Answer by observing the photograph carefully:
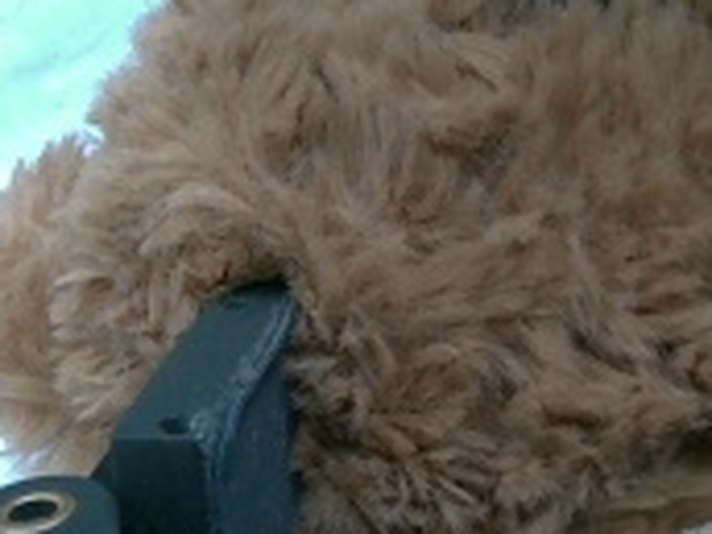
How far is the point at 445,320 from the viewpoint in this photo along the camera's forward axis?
82 millimetres

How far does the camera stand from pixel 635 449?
3.14 inches

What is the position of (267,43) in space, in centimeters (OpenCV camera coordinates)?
(-0.9, -2.3, 9.4)

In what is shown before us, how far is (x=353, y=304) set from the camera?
0.083 meters

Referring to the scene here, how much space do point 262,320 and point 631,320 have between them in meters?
0.034

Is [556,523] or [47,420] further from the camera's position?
[47,420]

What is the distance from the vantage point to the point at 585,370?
3.15 inches

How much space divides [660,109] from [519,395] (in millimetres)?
31

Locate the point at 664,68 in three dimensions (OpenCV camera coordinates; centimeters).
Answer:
(3.0, -1.9, 8.5)

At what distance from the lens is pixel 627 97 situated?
84 mm

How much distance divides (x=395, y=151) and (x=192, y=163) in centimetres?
2.0

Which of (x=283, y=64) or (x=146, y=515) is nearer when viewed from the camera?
(x=146, y=515)

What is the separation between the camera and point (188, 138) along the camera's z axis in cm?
9.2

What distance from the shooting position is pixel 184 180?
0.091 m

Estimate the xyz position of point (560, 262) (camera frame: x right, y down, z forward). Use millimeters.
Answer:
(19, 0, 81)

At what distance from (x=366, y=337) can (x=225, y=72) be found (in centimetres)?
3.2

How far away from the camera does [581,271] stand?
81 millimetres

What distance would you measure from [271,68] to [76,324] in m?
0.032

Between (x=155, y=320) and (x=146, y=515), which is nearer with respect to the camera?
(x=146, y=515)

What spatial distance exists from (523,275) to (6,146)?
226 mm

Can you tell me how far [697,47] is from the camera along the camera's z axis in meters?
0.087
